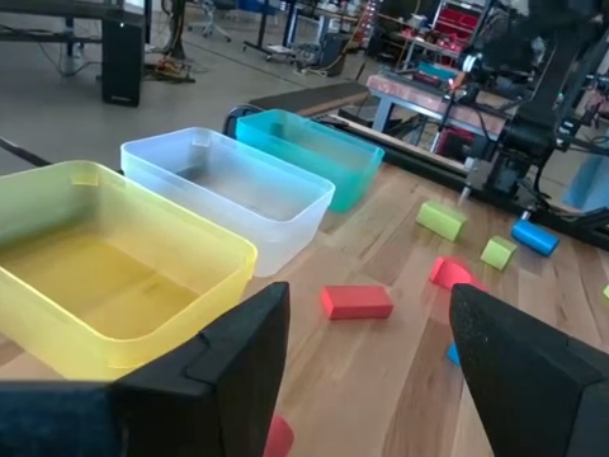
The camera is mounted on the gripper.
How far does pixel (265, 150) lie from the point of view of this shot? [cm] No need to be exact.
About 53 cm
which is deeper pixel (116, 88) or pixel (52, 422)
Pixel (116, 88)
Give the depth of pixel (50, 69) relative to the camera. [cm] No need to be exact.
About 341 cm
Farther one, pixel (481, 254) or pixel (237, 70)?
Pixel (237, 70)
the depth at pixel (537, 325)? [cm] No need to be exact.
About 8 cm
